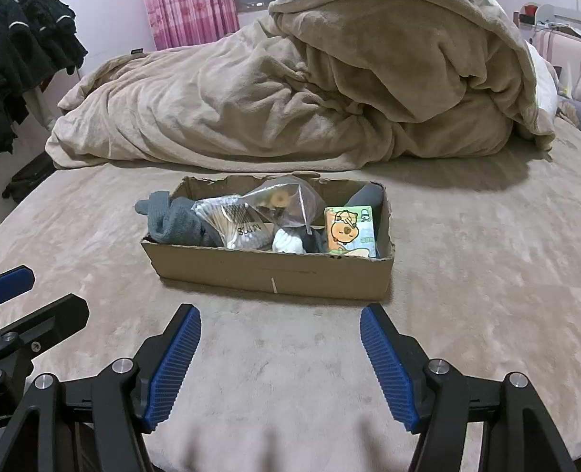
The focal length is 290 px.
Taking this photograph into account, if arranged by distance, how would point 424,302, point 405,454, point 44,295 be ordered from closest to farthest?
1. point 405,454
2. point 424,302
3. point 44,295

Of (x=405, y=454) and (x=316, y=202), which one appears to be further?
(x=316, y=202)

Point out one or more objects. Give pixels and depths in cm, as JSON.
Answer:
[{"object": "shallow cardboard box", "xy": [270, 276], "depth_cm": 28.5}, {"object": "rumpled beige duvet", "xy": [309, 85], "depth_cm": 46.0}]

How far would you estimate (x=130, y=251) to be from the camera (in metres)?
0.374

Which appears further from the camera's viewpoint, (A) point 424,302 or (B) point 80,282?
(B) point 80,282

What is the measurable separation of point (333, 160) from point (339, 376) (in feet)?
1.168

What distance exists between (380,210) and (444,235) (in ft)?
0.340

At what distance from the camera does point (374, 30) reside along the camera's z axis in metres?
0.298

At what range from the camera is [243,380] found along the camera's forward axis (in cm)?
24.3

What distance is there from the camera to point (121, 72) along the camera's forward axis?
0.715 metres

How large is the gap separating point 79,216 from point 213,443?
48.5 cm

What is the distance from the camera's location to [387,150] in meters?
0.464

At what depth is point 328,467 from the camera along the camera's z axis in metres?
0.180

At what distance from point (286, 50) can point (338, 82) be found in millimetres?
118

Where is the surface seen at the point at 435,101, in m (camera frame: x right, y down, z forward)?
(0.223, -0.203, 0.375)

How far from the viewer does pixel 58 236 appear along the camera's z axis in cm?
42.3

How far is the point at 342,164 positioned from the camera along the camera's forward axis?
0.481 meters

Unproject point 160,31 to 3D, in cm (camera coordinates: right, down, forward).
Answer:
(-130.0, -208.5, 224.3)
